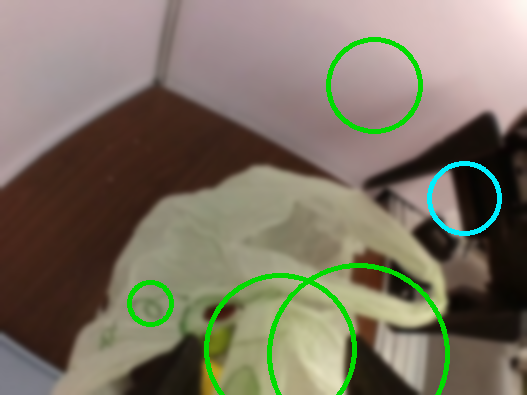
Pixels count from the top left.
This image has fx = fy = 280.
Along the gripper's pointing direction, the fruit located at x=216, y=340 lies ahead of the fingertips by 0.140 m.
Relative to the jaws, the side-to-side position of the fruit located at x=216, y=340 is 0.066 m left.
